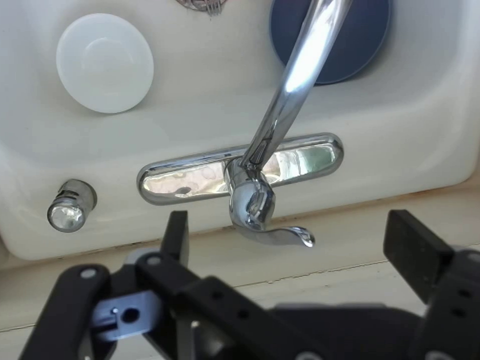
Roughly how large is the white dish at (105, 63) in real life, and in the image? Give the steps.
Physical span ≈ 13.7 cm
Edges: (71, 96), (138, 30)
Span in the image = sqrt((138 - 71)^2 + (96 - 30)^2) = 94 px
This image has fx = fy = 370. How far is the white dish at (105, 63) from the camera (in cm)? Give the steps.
Depth = focal length * physical span / span in the image = 370 * 13.7 / 94 = 53.9 cm
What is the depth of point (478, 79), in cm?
42.1
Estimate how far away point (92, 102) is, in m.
0.545
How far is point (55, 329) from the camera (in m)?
0.086
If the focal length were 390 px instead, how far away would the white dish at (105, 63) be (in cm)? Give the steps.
Depth = focal length * physical span / span in the image = 390 * 13.7 / 94 = 56.8 cm
